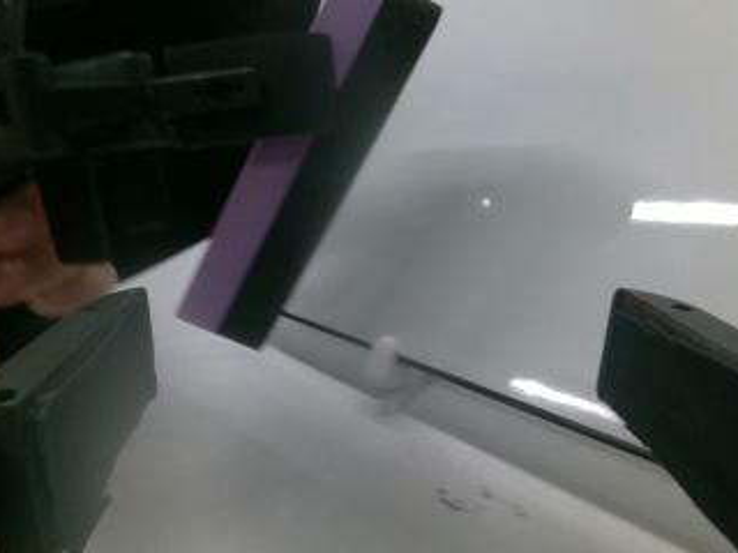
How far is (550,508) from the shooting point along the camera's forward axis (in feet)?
0.57

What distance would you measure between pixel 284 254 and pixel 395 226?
104mm

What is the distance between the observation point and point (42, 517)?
57 millimetres

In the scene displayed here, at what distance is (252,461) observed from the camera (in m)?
0.22

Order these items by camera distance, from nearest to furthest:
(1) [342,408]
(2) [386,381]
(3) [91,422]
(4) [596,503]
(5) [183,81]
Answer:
1. (3) [91,422]
2. (5) [183,81]
3. (4) [596,503]
4. (2) [386,381]
5. (1) [342,408]

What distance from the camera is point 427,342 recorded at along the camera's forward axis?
0.21 meters

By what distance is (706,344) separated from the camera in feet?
0.25

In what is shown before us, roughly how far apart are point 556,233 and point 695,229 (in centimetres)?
4.1

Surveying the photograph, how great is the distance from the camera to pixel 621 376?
0.10 meters

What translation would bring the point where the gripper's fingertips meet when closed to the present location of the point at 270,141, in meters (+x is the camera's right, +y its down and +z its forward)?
(-0.026, -0.042, 0.019)

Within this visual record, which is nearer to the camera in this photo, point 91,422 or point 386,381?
point 91,422

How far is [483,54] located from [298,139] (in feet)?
0.42

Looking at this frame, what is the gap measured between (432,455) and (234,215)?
0.13 meters

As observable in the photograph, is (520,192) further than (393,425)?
No

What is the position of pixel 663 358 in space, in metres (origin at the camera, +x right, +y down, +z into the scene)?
(0.047, 0.013, 0.084)

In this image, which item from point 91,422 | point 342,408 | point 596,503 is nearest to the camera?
point 91,422

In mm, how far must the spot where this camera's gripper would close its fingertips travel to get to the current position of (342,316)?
135

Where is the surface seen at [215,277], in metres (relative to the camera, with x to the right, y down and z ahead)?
(-0.043, 0.000, 0.139)

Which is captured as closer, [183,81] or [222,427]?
[183,81]

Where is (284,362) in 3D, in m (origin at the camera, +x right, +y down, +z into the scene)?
(-0.048, 0.049, 0.282)

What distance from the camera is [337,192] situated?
13.6cm

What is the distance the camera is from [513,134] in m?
0.20

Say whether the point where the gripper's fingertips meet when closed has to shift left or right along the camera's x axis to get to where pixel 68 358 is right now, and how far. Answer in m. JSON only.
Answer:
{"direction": "left", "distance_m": 0.041}

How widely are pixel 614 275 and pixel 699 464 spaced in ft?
0.32

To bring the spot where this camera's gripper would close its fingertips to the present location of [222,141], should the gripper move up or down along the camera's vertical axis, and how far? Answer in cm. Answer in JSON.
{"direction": "up", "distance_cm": 3.8}

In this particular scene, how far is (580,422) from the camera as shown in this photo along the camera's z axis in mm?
167

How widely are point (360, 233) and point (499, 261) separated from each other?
3.01 inches
